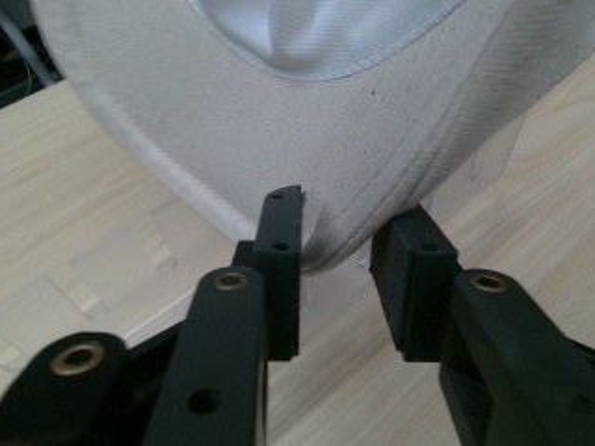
For this image, is the camera closer to the cloth located at x=328, y=175 or not, when compared with the spot at pixel x=398, y=235? Answer yes or no. Answer: No.
So how far away from us is the spot at pixel x=523, y=212 in this picture? Answer: ~9.3 in.
Is the spot at pixel x=344, y=214 further away from the camera than the spot at pixel x=147, y=73? Answer yes or no. Answer: No.
the camera and the spot at pixel x=0, y=201 more than 5.8 in apart? Answer yes or no. Answer: Yes.
